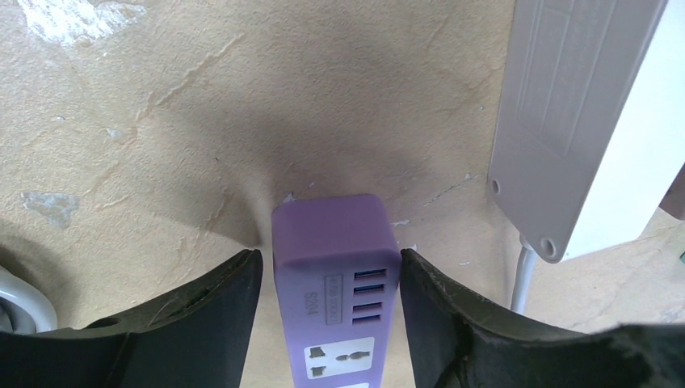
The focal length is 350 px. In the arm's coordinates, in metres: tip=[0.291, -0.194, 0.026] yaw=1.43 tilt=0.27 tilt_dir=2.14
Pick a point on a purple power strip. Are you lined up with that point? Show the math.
Purple power strip: pixel (336, 252)
Going straight down, the gripper lands at: (329, 255)
Error right in the picture ≈ 0.000 m
Error up in the picture ≈ 0.022 m
Picture right, in the arm's axes = (cos(yaw), sin(yaw)) = (cos(1.43), sin(1.43)) = (0.140, 0.990)
Picture up, in the arm's axes = (-sin(yaw), cos(yaw)) = (-0.990, 0.140)
Move = error right × picture right + error up × picture up = 0.000 × (0.140, 0.990) + 0.022 × (-0.990, 0.140) = (-0.022, 0.003) m
Goal = tip + move = (0.291, -0.194) + (-0.022, 0.003) = (0.269, -0.191) m
Distance to move = √((-0.022)² + 0.003²) = 0.022 m
Lined up (within 0.02 m)? 0.022 ≥ 0.02, so no
